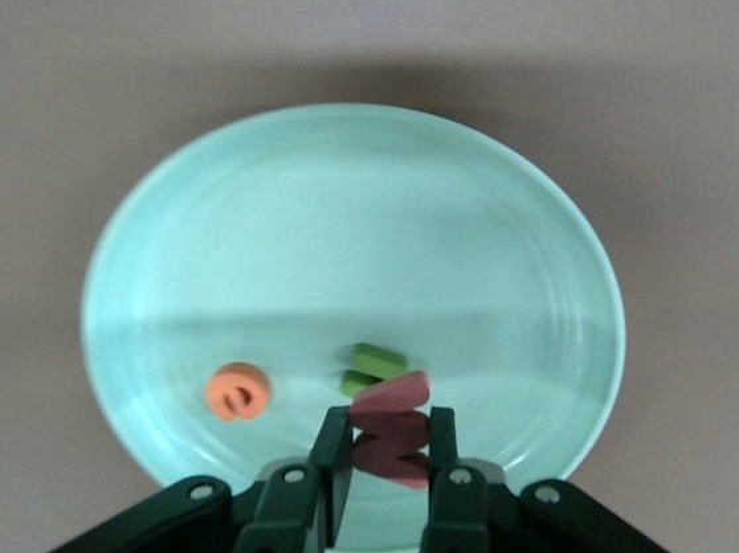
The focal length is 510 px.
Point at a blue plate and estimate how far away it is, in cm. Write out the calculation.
Pixel: (307, 233)
Opposite edges: (85, 298), (619, 296)
Size in the image = √((619 − 85)² + (298 − 296)²) = 534 px
Actual size ≈ 18.5 cm
Depth = focal length × actual size ÷ size in the image = 510 × 18.5 ÷ 534 = 17.7 cm
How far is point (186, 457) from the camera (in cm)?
21.4
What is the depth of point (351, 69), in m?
0.175
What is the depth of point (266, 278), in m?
0.199
